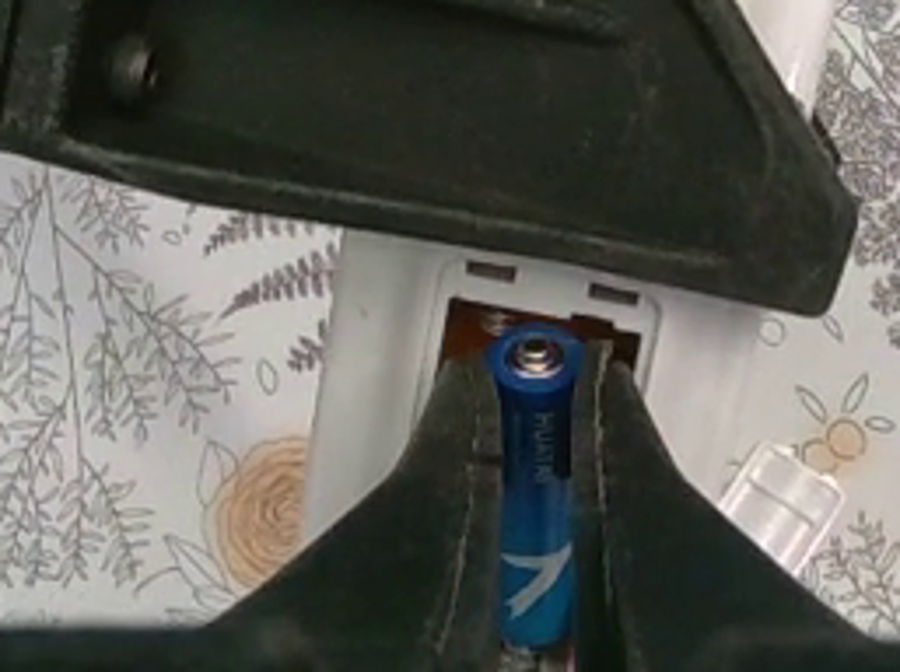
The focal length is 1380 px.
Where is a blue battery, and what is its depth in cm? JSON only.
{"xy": [537, 362], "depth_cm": 13.9}
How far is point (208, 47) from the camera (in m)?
0.13
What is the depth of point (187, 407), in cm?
34.3
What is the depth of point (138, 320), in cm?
35.1
